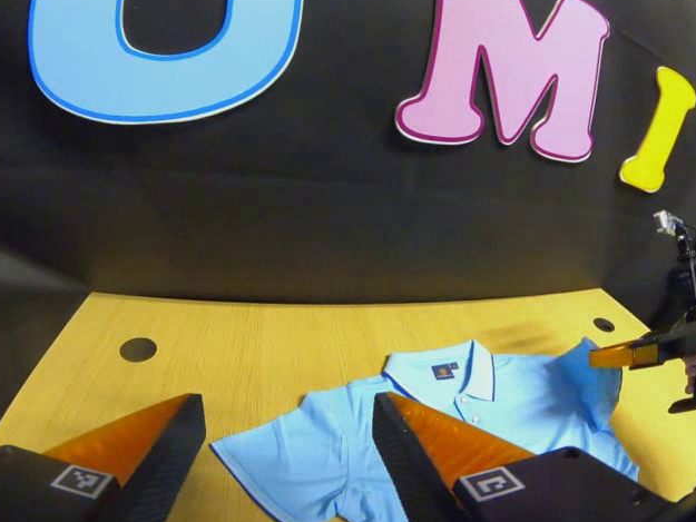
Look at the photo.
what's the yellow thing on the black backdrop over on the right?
it's a yellow cutout shaped like the letter i.
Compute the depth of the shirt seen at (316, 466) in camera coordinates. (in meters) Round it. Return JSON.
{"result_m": 0.31}
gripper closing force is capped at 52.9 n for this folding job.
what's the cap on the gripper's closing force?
the closing force is capped at 52.9 n.
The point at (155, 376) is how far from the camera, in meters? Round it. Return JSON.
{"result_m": 0.39}
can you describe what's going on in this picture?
a light blue collared shirt is spread out on a pale wooden table, with gripper fingers with orange parts reaching in from the bottom and another orange-tipped gripper at the shirt on the right. behind the table is a black backdrop with big colorful letters on it.
